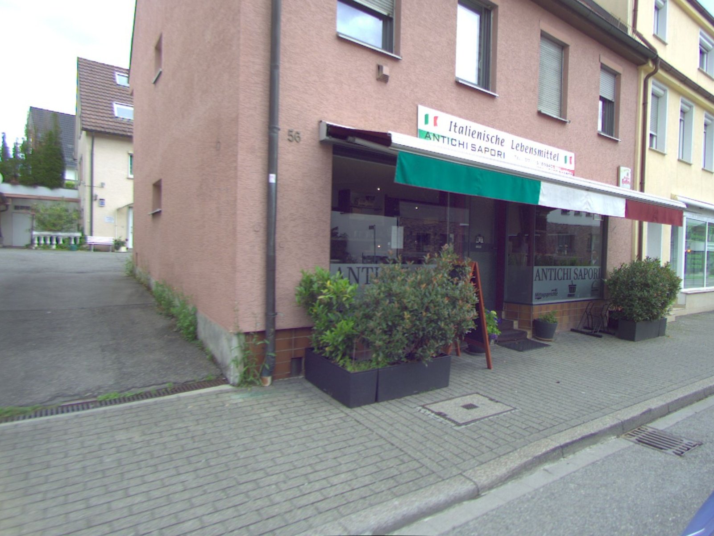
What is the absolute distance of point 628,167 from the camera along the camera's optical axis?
30.1 ft

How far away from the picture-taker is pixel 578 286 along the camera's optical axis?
8515 millimetres

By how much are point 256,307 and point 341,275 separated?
96 centimetres

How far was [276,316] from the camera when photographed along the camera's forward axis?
15.6 feet

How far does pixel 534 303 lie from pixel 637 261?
2.09 m

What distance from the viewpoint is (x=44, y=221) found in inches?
924

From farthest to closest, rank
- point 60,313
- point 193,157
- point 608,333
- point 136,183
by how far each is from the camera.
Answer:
point 136,183
point 608,333
point 60,313
point 193,157

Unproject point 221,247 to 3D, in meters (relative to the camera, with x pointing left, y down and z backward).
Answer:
(1.52, -0.22, -5.07)

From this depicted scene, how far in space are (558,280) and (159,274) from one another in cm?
827

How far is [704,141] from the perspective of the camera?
11.7 meters

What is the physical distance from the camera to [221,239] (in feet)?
16.6

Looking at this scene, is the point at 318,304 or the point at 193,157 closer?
the point at 318,304

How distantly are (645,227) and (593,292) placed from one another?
7.16 feet

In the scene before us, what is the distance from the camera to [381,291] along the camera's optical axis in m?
4.32

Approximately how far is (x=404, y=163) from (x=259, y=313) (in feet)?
6.97

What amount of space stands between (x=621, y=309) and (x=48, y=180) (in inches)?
1293

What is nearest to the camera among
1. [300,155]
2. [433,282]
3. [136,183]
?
[433,282]

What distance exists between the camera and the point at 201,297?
579cm

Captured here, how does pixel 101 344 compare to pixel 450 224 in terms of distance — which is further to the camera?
pixel 450 224

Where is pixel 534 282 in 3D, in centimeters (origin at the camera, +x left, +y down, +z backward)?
(-332, 26, -810)

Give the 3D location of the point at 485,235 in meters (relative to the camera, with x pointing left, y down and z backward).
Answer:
(-2.35, -0.58, -7.96)

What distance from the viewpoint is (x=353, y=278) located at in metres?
5.49

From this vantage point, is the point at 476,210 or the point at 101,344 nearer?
the point at 101,344
